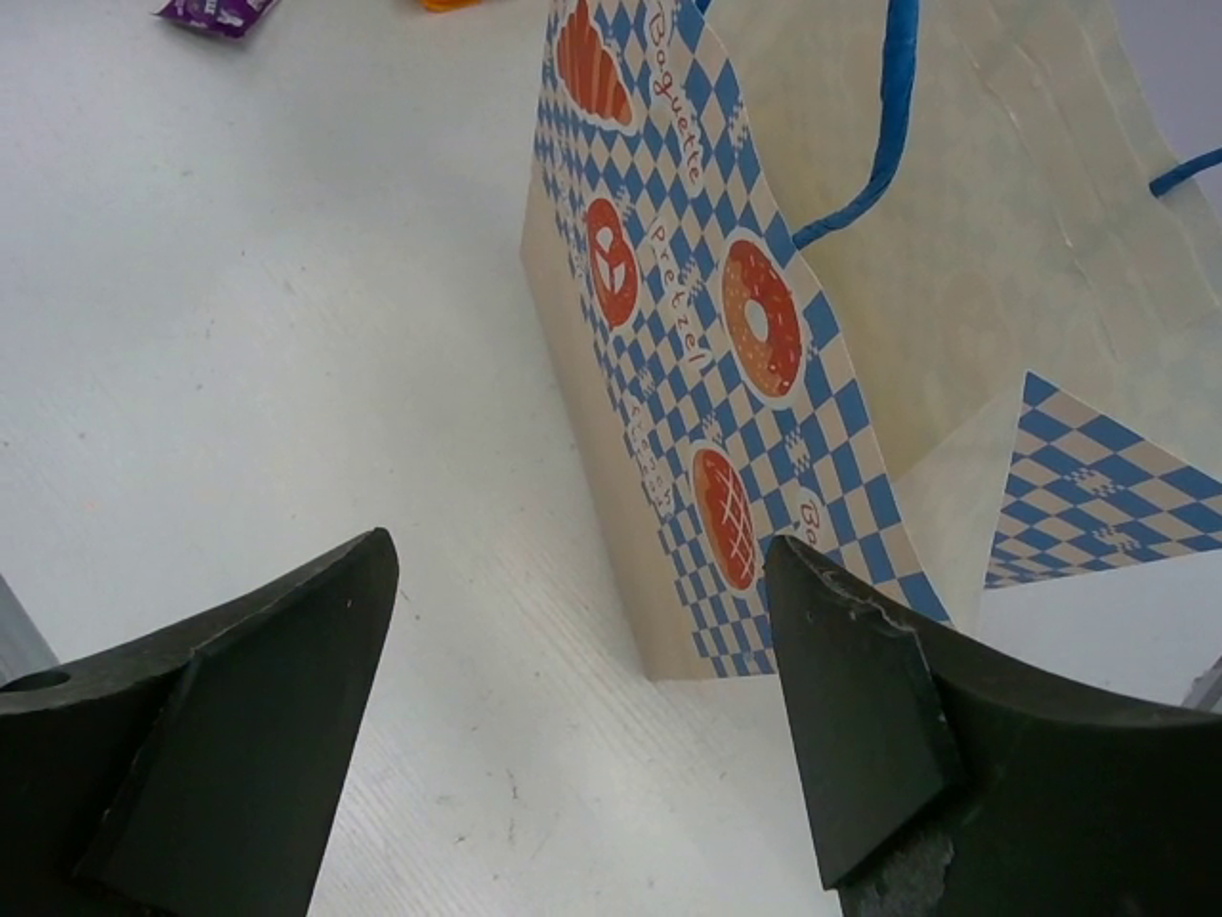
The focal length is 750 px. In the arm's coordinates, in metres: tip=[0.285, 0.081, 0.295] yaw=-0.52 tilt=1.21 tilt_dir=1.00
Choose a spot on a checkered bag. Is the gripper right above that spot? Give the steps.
Checkered bag: at (757, 402)
Where the gripper would land: (522, 657)
Gap right in the picture ≈ 0.059 m
Gap up in the picture ≈ 0.060 m
Picture right, in the arm's axes = (cos(yaw), sin(yaw)) = (cos(-0.52), sin(-0.52)) = (0.868, -0.497)
Picture up, in the arm's axes = (-sin(yaw), cos(yaw)) = (0.497, 0.868)
Move = gap right * picture right + gap up * picture up = 0.059 * (0.868, -0.497) + 0.060 * (0.497, 0.868) = (0.081, 0.023) m
Target = tip + move = (0.285, 0.081) + (0.081, 0.023) = (0.366, 0.104) m
Length of the move = sqrt(0.081^2 + 0.023^2) = 0.084 m
Lined up (within 0.02 m)? 0.084 >= 0.02, so no
